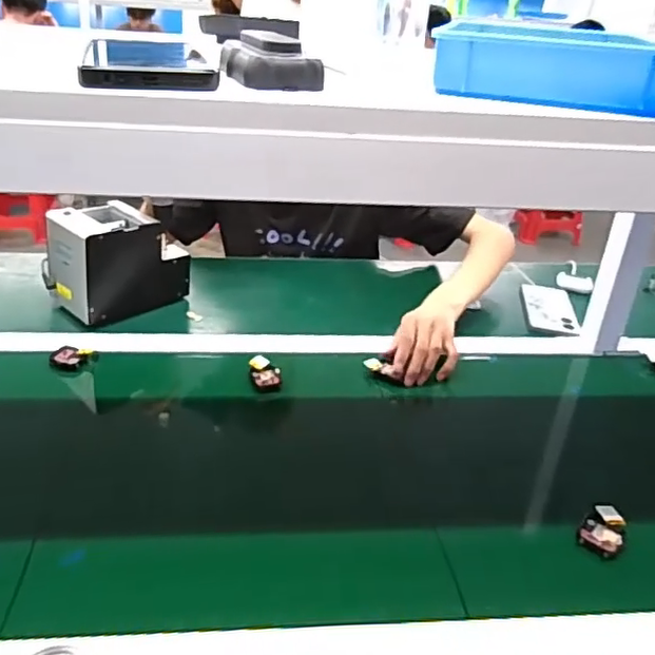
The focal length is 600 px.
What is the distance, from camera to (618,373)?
0.992m

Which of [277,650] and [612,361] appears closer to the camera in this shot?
[277,650]

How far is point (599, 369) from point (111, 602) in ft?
2.590

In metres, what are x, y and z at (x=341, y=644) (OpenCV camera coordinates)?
(0.007, 0.240, 0.509)

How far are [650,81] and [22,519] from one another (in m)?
1.160

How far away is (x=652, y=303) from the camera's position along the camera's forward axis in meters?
1.230

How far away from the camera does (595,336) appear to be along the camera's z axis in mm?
975

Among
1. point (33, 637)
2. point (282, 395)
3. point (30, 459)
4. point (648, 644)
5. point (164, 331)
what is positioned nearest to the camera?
point (33, 637)

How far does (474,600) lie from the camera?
0.576 metres

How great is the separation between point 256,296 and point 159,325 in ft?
0.723

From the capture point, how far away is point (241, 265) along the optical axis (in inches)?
47.81

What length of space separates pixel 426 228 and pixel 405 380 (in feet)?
1.339

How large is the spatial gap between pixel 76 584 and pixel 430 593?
30.7 cm

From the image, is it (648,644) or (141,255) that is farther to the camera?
(141,255)

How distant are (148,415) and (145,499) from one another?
0.152 metres

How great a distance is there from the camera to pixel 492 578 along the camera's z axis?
1.953ft

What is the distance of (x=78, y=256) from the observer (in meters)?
0.813

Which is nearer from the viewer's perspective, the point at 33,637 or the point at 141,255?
the point at 33,637

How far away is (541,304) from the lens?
1.069 meters

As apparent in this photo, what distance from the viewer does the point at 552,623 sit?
1.873ft

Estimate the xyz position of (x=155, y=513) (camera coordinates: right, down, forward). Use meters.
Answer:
(-0.321, 0.330, 1.138)

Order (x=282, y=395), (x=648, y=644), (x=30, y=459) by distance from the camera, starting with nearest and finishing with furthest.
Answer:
(x=648, y=644) < (x=282, y=395) < (x=30, y=459)

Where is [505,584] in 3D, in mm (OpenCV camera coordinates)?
(155, 223, 590)
